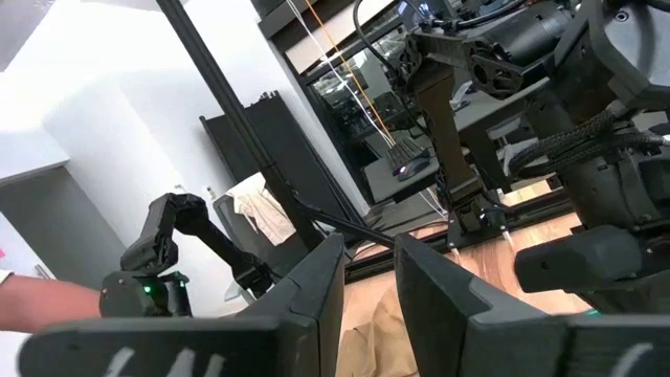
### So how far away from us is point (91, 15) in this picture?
Around 296.0 centimetres

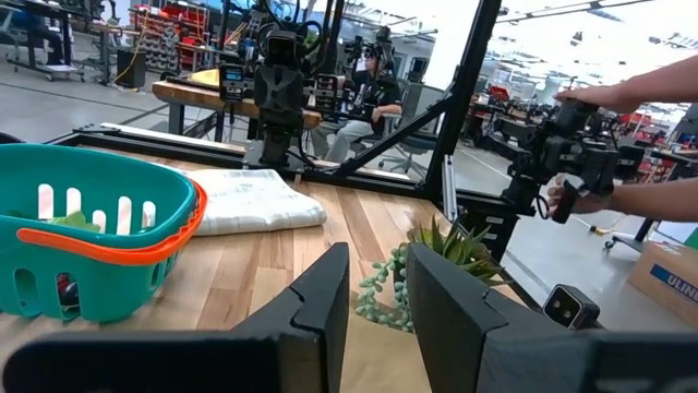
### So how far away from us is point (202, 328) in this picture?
Around 31.8 centimetres

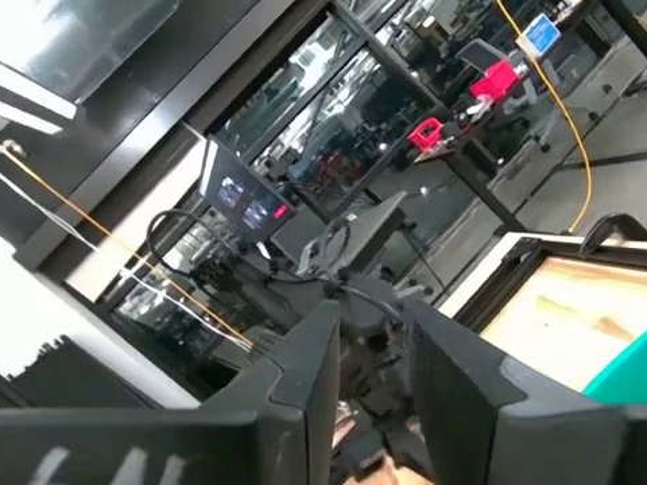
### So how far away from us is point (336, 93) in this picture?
Around 362.2 centimetres

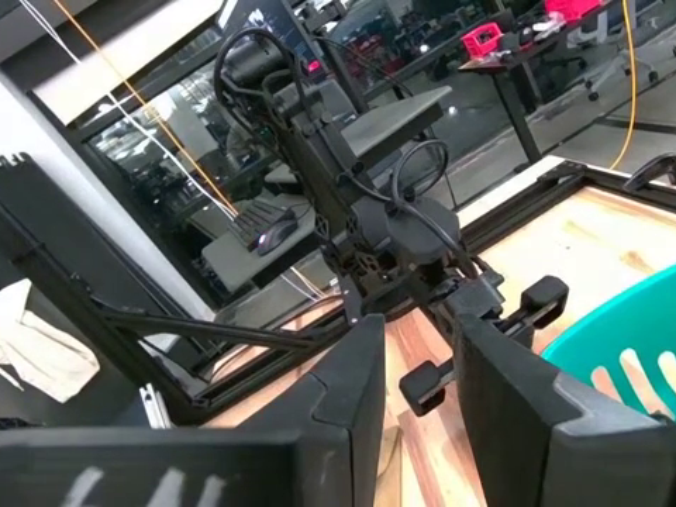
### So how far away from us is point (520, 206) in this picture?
Around 71.1 centimetres

